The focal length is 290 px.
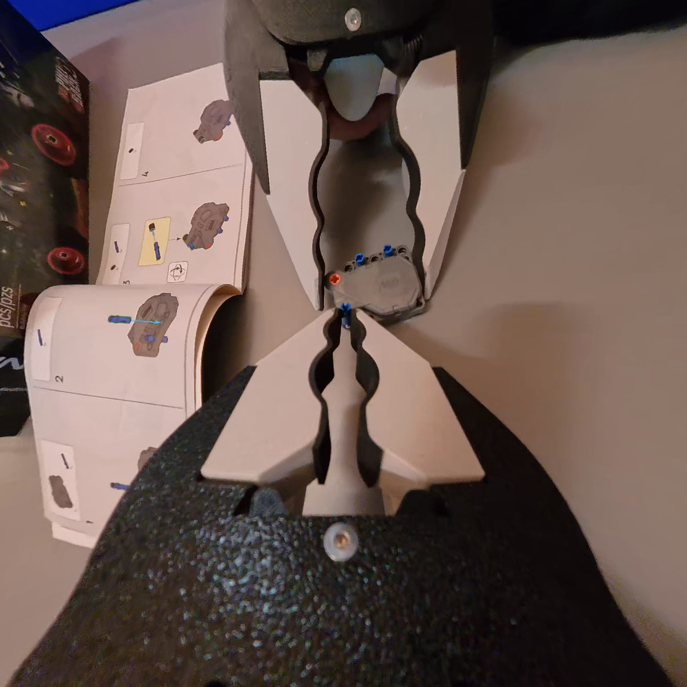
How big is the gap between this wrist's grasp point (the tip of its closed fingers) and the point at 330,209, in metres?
0.087

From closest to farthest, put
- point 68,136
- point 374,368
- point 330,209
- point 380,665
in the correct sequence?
point 380,665 < point 374,368 < point 330,209 < point 68,136

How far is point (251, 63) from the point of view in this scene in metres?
0.111

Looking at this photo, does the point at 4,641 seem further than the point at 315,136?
Yes

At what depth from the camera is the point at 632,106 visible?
163 mm

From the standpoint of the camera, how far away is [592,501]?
138 mm

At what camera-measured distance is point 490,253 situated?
0.548ft

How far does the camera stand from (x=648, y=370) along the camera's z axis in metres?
0.141

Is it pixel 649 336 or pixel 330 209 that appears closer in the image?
pixel 649 336

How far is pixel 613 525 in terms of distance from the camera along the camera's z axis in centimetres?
13.4

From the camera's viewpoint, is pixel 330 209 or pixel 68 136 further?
pixel 68 136

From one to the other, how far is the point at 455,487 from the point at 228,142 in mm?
270

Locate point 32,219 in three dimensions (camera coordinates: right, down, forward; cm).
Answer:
(-21.8, -8.7, 20.2)

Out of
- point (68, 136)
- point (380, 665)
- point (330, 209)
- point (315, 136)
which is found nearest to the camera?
point (380, 665)

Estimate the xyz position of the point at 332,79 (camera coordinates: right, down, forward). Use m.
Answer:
(-0.005, -0.119, 0.130)

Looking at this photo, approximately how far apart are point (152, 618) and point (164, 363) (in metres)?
0.142

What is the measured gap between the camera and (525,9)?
0.166m

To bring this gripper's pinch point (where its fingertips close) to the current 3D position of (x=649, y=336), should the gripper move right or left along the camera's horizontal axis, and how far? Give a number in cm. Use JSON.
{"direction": "right", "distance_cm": 15.2}

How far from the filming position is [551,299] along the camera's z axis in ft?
0.512

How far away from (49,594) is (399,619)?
0.941 feet

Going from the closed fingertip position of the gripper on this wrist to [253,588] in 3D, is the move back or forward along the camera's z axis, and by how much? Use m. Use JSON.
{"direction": "back", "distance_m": 0.108}

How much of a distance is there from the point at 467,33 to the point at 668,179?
0.452ft

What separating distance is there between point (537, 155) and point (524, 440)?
164 millimetres

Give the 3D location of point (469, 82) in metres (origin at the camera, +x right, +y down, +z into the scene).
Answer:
(0.049, -0.102, 0.113)

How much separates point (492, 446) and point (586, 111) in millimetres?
215

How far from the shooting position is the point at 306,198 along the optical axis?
13.2 cm

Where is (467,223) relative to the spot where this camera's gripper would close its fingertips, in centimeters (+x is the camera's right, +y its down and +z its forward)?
(7.4, -5.7, 2.0)
